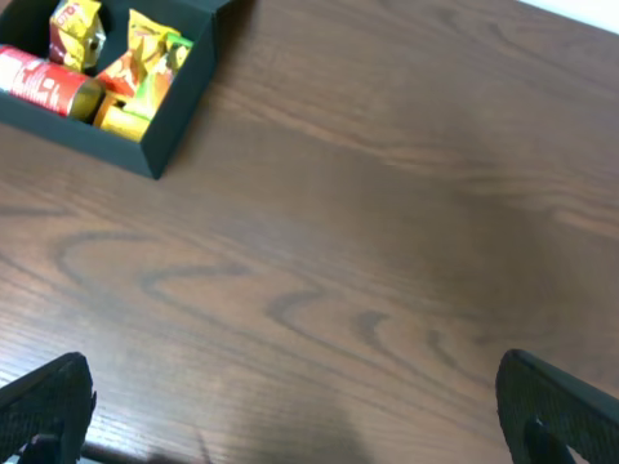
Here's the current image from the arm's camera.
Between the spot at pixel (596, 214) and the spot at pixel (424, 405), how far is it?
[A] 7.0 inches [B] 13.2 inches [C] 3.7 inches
B
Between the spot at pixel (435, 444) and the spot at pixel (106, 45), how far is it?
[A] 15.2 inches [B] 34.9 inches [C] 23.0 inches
C
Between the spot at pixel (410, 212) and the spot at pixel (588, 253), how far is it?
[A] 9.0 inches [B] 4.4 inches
A
